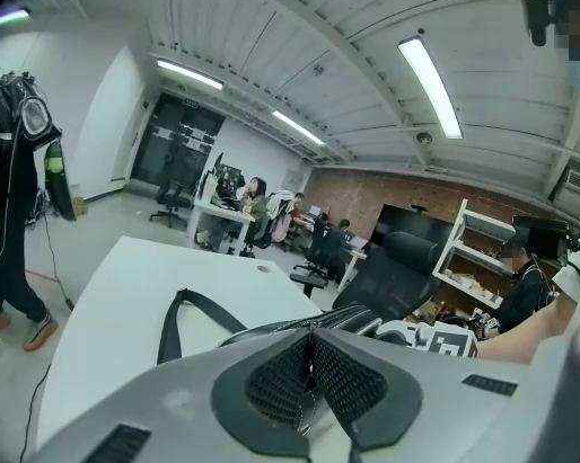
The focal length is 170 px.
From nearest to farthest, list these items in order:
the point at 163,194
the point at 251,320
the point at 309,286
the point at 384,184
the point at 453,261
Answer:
the point at 251,320, the point at 309,286, the point at 453,261, the point at 163,194, the point at 384,184

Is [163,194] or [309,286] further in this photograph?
[163,194]

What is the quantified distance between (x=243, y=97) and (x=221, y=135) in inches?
43.63

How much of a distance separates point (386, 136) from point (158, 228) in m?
4.071

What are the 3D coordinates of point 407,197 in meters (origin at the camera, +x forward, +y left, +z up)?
(2.681, -2.128, 0.660)

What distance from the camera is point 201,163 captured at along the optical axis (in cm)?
401.5

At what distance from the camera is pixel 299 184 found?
16.522 ft

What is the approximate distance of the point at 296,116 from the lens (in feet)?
10.381

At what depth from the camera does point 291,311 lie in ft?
1.474

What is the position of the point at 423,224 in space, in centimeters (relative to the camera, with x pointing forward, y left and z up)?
(200.4, -188.1, 13.1)

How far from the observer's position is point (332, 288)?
2.691 metres

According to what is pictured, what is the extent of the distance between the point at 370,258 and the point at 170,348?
1070mm

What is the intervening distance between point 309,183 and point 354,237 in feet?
9.344

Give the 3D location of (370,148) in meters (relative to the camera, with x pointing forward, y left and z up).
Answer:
(3.264, -1.688, 1.834)

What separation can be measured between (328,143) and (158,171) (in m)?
4.162

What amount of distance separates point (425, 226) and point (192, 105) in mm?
5384

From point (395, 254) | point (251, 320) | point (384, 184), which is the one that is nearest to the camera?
point (251, 320)

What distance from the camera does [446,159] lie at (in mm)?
2097

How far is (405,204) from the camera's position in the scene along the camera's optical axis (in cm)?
268.8

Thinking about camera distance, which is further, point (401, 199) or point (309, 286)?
point (401, 199)

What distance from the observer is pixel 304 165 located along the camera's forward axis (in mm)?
4962

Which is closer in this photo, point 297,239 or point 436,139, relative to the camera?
point 436,139

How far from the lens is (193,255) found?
540 mm
